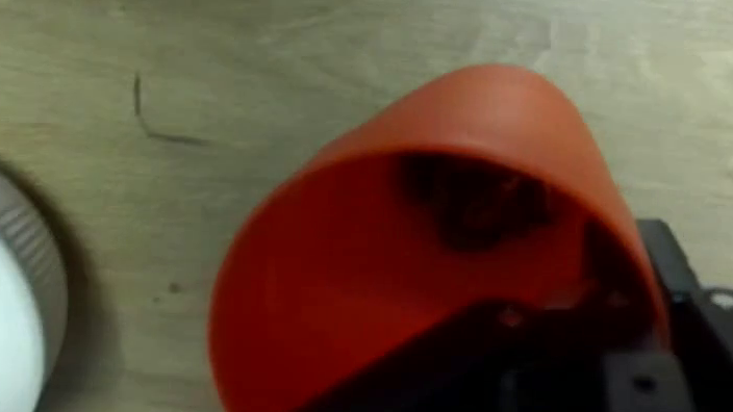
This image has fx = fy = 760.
the spot at column 175, row 155 distance to camera (inches)	13
the spot at column 90, row 378 or the spot at column 642, row 88 nearer camera	spot at column 642, row 88
the spot at column 90, row 378 to the spot at column 52, row 206 dist (inches)	3
camera depth of the spot at column 399, row 86 (inches)	12
range to the spot at column 419, row 6 (inches)	12
the spot at column 293, row 108 observed depth (inches)	13
the spot at column 52, row 206 range from camera (inches)	14
